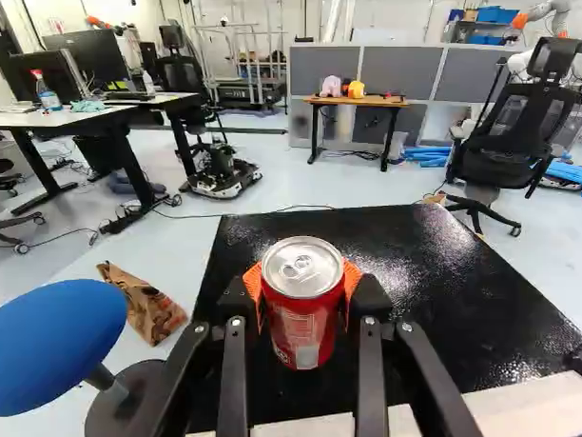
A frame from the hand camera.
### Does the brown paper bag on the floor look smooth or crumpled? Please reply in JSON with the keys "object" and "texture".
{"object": "brown paper bag", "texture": "crumpled"}

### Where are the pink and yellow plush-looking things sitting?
They are sitting on top of the small wooden-topped desk by the grey partition.

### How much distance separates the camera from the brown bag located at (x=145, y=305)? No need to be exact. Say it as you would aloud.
Ninety-three centimetres

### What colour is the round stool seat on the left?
The stool seat is blue.

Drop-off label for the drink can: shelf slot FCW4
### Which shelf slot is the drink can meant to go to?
The drink can is meant to go to shelf slot FCW4.

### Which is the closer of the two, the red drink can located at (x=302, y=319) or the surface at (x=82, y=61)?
The red drink can located at (x=302, y=319)

